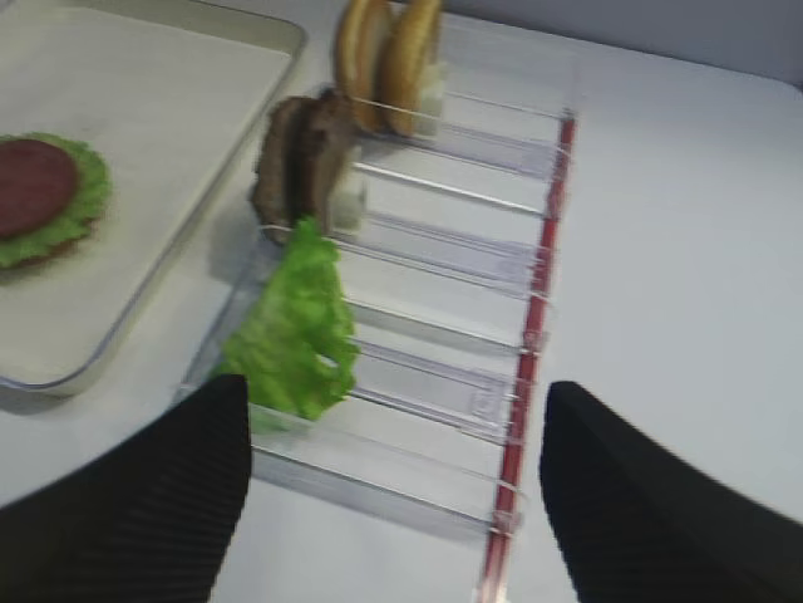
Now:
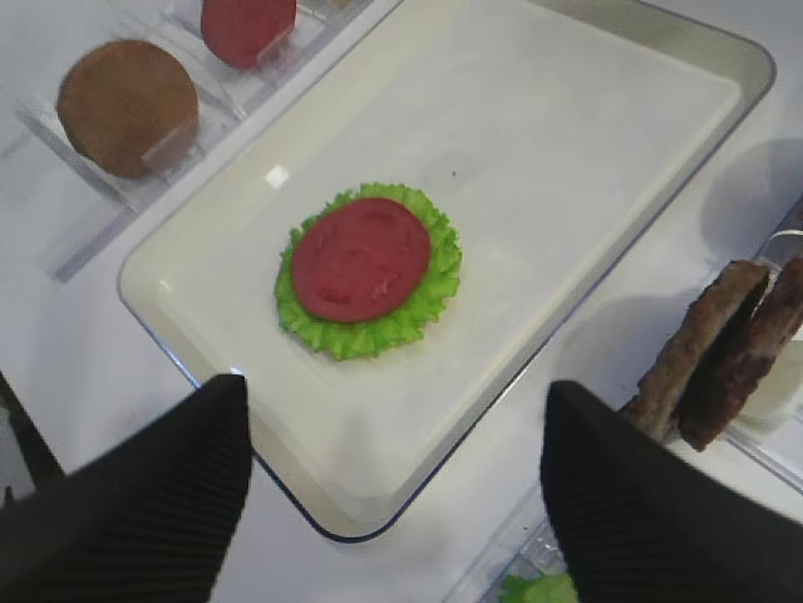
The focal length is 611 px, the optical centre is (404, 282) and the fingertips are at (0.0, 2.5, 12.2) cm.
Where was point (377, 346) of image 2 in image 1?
[45, 247]
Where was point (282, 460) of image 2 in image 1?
out of view
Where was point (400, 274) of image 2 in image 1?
[51, 190]
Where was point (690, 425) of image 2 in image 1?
[298, 202]
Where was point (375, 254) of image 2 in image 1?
[21, 180]
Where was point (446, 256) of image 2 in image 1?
[92, 170]
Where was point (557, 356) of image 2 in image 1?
[212, 233]
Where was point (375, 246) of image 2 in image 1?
[20, 174]
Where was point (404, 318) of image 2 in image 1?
[67, 223]
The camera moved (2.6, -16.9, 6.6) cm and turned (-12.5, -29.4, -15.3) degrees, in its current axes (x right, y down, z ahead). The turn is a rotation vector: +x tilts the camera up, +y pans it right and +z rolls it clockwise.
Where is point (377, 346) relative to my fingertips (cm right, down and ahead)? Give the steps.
Match in image 1: (45, 247)
Lens distortion: small
Corrected for the turn = (45, 247) rotated by (12.5, 29.4, 15.3) degrees = (420, 76)
Disparity in y = 76 - 346 = -270 px
Pixels from centre = 76 - 282 = -206 px
Depth = (focal length · move down - pixels from centre · move ahead) / disparity = (611 · (-16.9) - (-206) · 6.6) / (-270) = (-10325.9 - (-1359.6)) / (-270) = -8966.3 / (-270) = 33.2 cm
Right of the camera = (x - centre x) · depth / focal length = (377 - 404) · 33.2 / 611 = -1.5 cm
Down from the camera = (y - centre y) · depth / focal length = (346 - 282) · 33.2 / 611 = 3.5 cm
Offset = (right, down, depth) - fingertips = (-1.5, 3.5, 33.2) - (0.0, 2.5, 12.2) = (-1.5, 1.0, 21.0) cm
Between the fingers? no
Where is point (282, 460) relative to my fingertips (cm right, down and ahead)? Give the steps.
Match in image 1: out of view, so can't triangulate
Estimated depth ≈ 33.6 cm
Right of the camera = (x - centre x) · depth / focal length = (282 - 404) · 33.6 / 611 = -6.7 cm
Down from the camera = (y - centre y) · depth / focal length = (460 - 282) · 33.6 / 611 = 9.8 cm
Offset = (right, down, depth) - fingertips = (-6.7, 9.8, 33.6) - (0.0, 2.5, 12.2) = (-6.7, 7.3, 21.4) cm
Between the fingers? no
